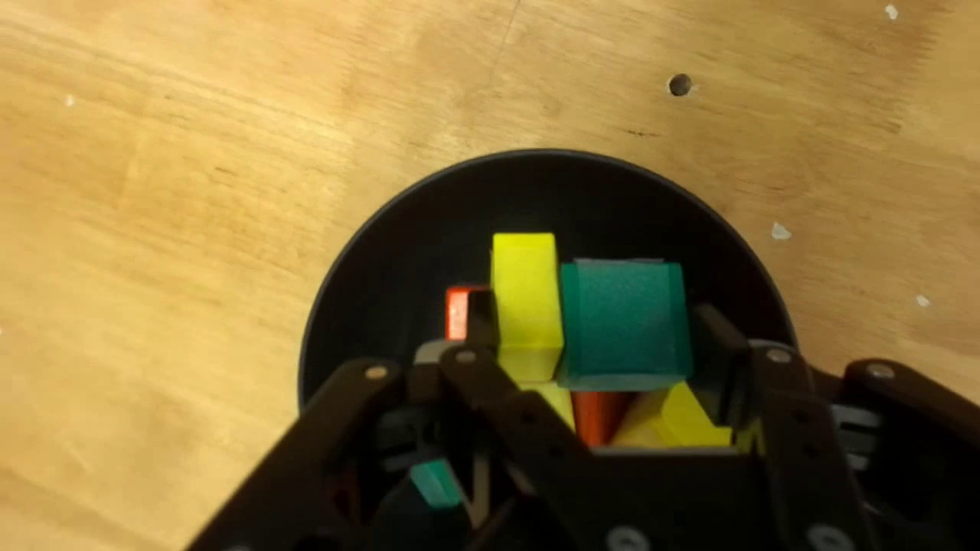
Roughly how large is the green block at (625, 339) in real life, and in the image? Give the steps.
Actual size ≈ 3.7 cm
Opposite edges: (625, 261), (625, 390)
Size in pixels = 390 - 261 = 129 px
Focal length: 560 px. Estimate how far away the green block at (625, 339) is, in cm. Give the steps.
Distance from the camera = focal length × actual size / size in pixels = 560 × 3.7 / 129 = 16.1 cm
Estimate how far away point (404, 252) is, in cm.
22.8
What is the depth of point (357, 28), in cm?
26.3
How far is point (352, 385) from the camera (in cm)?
11.0
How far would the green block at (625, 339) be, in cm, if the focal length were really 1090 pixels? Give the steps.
Distance from the camera = focal length × actual size / size in pixels = 1090 × 3.7 / 129 = 31.3 cm
